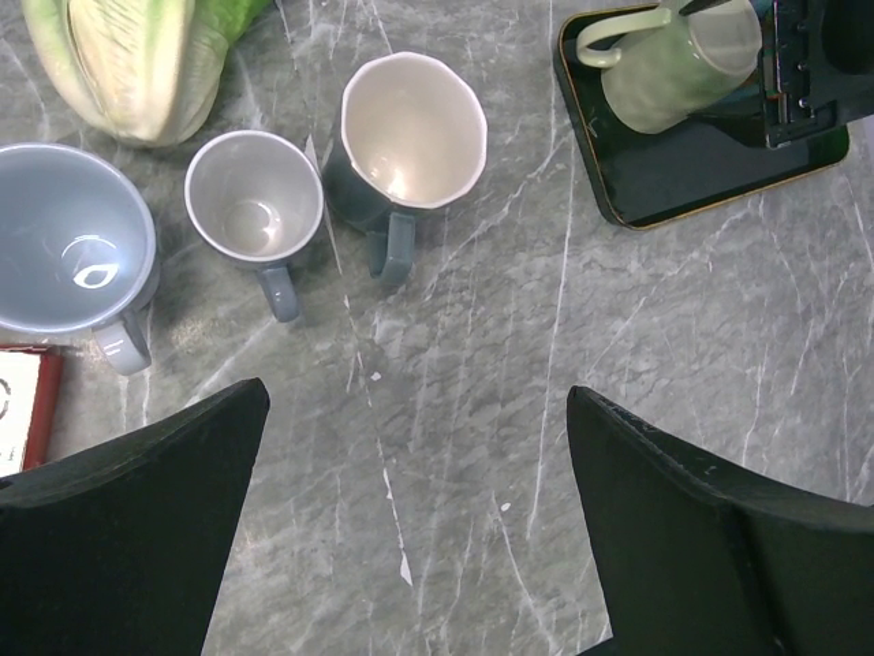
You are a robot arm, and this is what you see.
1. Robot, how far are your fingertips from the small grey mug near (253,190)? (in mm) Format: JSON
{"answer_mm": 239}
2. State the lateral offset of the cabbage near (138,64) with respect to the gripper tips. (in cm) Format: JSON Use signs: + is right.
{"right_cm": -15}
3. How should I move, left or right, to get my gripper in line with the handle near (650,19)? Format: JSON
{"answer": "right"}
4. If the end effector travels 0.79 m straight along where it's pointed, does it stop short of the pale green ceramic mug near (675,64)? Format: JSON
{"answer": false}
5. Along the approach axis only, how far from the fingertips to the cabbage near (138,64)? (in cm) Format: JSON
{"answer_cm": 20}
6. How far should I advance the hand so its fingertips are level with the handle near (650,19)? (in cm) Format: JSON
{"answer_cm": 35}
